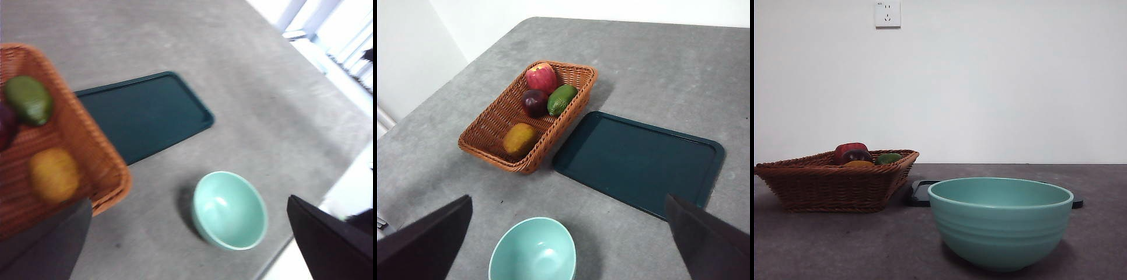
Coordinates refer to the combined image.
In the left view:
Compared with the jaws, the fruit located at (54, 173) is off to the left.
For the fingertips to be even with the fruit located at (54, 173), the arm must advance 7.2 in.
